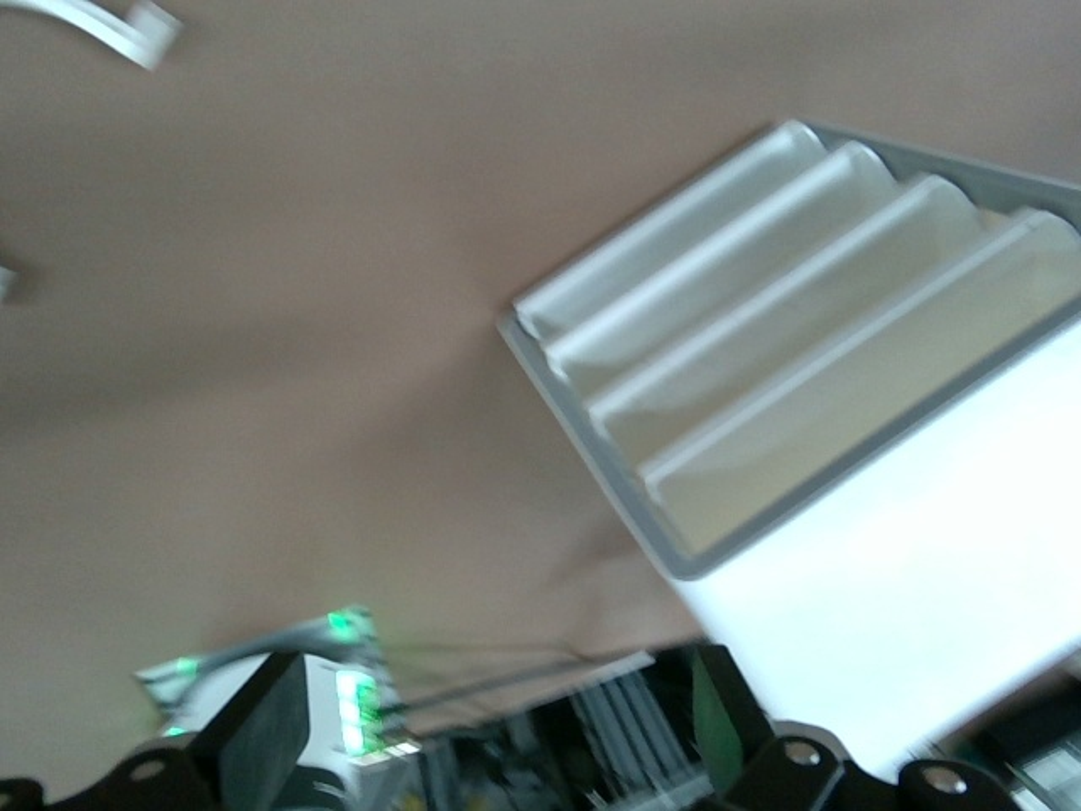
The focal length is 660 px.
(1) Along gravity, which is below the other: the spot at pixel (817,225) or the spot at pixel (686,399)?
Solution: spot at pixel (817,225)
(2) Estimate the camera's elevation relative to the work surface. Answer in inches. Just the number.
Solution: 17.4
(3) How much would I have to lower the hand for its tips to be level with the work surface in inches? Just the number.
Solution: 13.5
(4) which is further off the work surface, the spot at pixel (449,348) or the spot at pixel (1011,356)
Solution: spot at pixel (1011,356)
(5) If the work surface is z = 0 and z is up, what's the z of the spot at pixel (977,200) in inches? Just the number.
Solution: 7.0
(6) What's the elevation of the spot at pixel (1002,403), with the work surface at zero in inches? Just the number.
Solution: 11.2
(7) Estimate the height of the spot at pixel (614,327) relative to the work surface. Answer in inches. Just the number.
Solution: 3.2
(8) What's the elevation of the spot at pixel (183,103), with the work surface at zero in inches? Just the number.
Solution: 0.0
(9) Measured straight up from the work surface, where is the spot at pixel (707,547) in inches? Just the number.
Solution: 10.7
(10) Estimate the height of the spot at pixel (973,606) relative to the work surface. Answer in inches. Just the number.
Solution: 11.4
